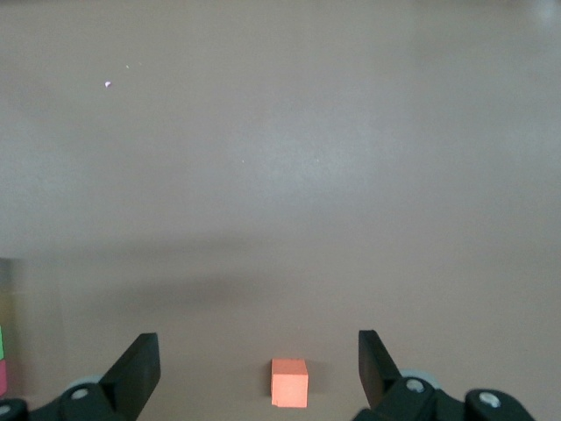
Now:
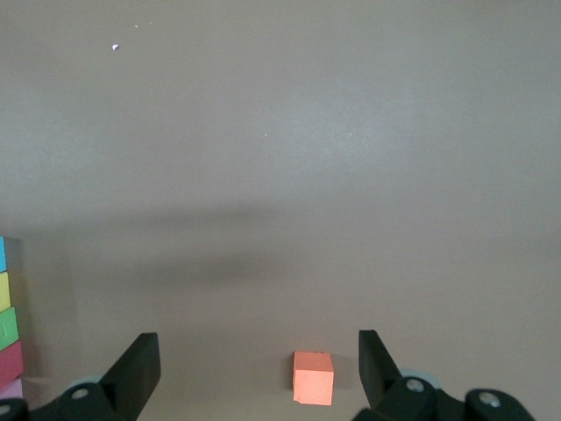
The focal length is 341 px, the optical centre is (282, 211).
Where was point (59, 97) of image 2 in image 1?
[53, 128]
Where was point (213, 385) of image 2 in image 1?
[196, 395]
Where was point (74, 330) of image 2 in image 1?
[60, 346]
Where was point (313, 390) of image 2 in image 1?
[289, 394]
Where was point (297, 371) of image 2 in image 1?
[275, 377]
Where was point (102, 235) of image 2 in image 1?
[91, 254]
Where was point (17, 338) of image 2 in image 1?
[2, 356]
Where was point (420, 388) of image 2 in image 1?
on the gripper
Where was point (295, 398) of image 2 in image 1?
[273, 402]
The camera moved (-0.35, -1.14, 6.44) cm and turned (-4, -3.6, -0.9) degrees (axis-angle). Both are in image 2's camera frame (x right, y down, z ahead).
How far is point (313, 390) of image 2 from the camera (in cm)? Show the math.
Same point in image 1: (289, 394)
Lens distortion: small
Without the rotation = (289, 394) rotated by (4, 3.6, 0.9) degrees = (307, 365)
Parallax in y = 365 - 390 = -25 px
Pixels from centre = 365 - 211 = 154 px
Depth = (focal length × move down - pixels from centre × move ahead) / parallax = (341 × (-1.14) - 154 × 6.44) / (-25) = (-388.74 - 991.76) / (-25) = -1380.5 / (-25) = 55.2 cm
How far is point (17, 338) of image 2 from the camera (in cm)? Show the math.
Same point in image 1: (2, 356)
Lens distortion: small
Without the rotation = (2, 356) rotated by (4, 3.6, 0.9) degrees = (41, 319)
Parallax in x = 41 - 17 = 24 px
Pixels from centre = 41 - 282 = -241 px
Depth = (focal length × move right - pixels from centre × move ahead) / parallax = (341 × (-0.35) - (-241) × 6.44) / 24 = (-119.35 - (-1552.04)) / 24 = 1432.69 / 24 = 59.7 cm
